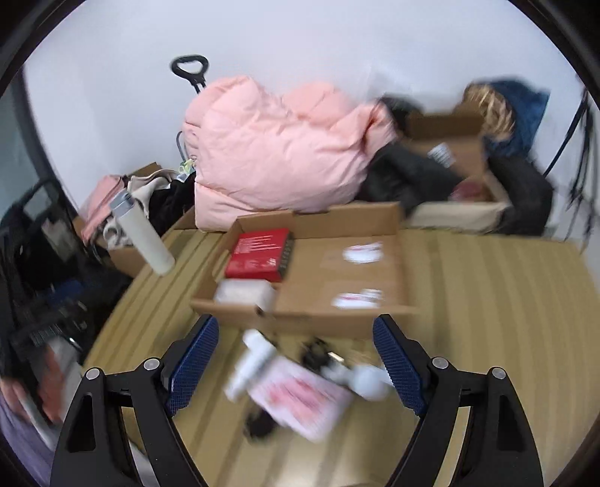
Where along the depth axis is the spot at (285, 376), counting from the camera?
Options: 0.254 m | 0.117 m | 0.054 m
0.254 m

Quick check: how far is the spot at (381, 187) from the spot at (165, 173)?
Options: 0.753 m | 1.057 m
0.753 m

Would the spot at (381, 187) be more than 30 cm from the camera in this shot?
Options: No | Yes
Yes

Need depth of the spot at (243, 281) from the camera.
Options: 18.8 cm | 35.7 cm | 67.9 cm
35.7 cm

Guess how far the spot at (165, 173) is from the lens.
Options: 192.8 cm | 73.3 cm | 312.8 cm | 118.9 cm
73.3 cm

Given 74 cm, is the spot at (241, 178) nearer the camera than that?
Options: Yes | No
Yes

